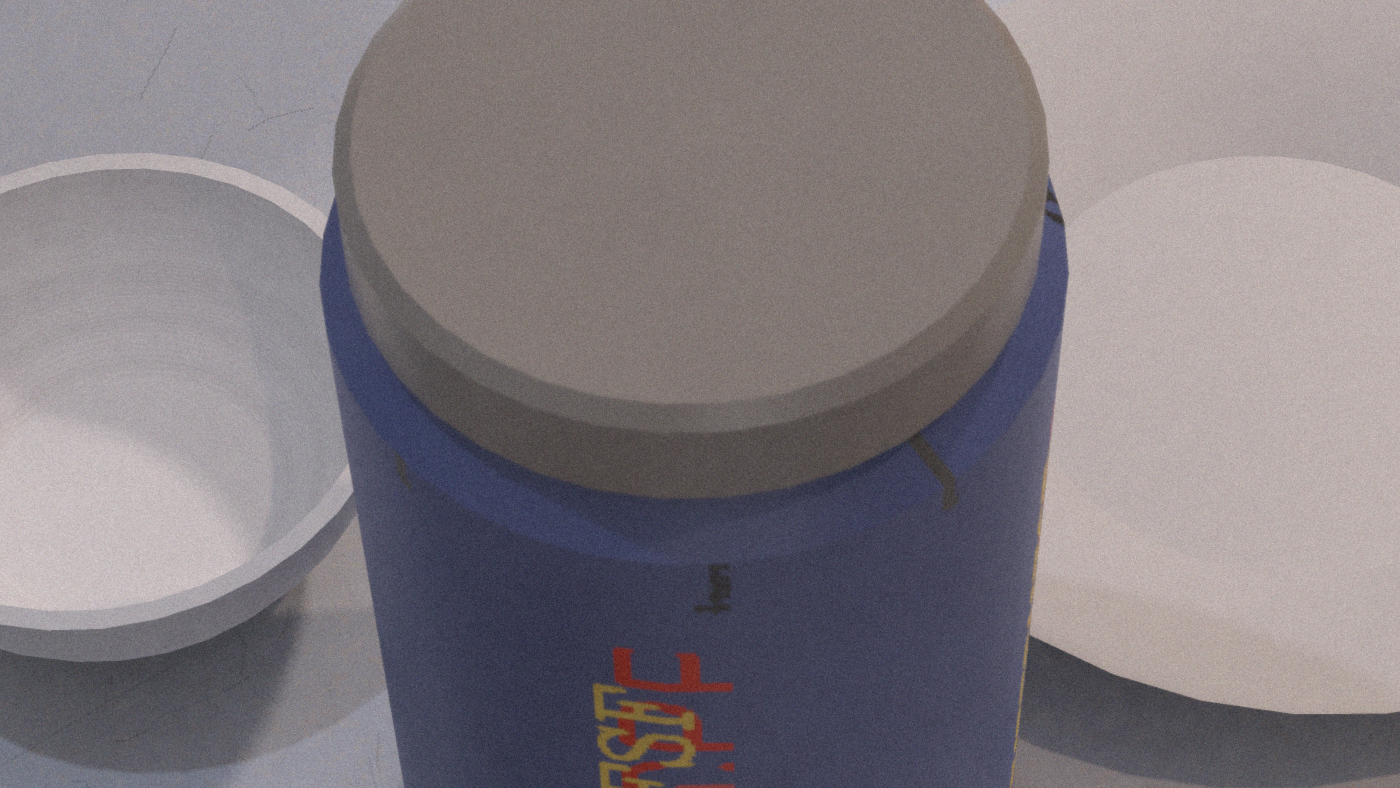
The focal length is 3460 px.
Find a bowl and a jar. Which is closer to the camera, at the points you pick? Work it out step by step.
Bowl: at (159, 404), depth ~ 51.0 cm
Jar: at (697, 387), depth ~ 33.3 cm
Compare the depths: 33.3 < 51.0
Answer: jar
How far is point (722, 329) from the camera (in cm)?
33.7
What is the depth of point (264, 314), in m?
0.51
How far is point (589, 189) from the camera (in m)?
0.35
